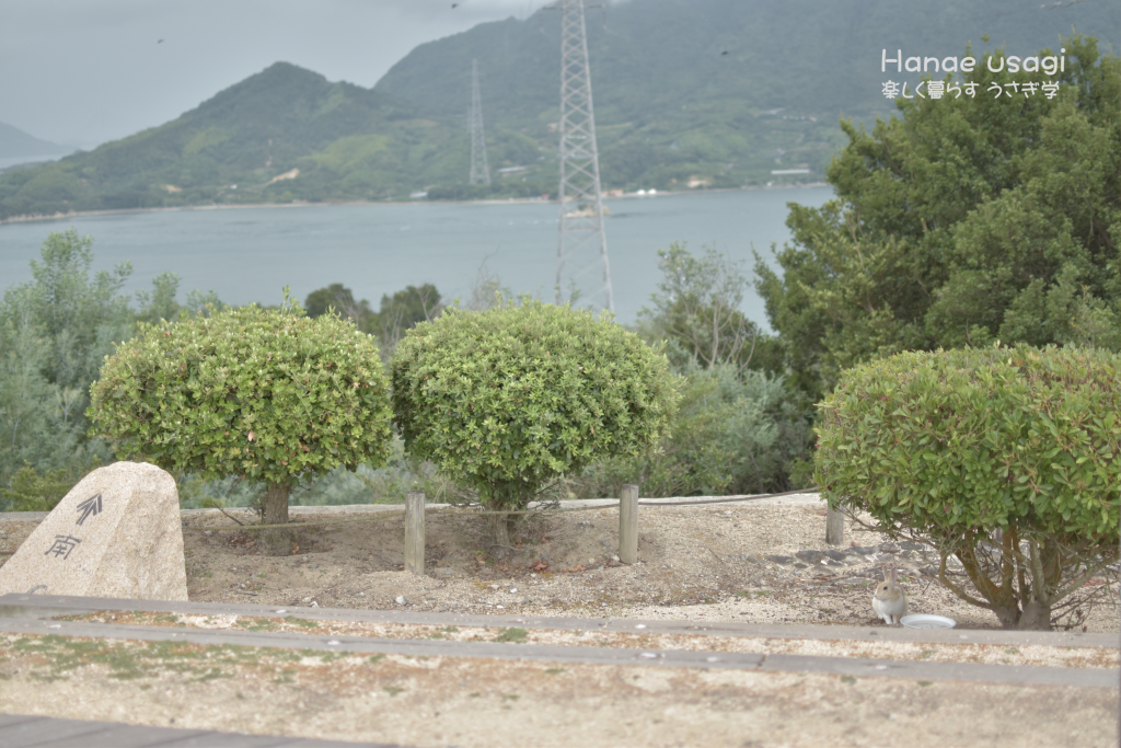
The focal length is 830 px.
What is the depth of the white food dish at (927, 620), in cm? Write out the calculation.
Edges: (900, 621), (955, 622)
True size ≈ 32.1 cm
Apparent size = √((955 - 900)² + (622 - 621)²) = 55 px
Depth = focal length · true size / apparent size = 830 · 32.1 / 55 = 484.4 cm
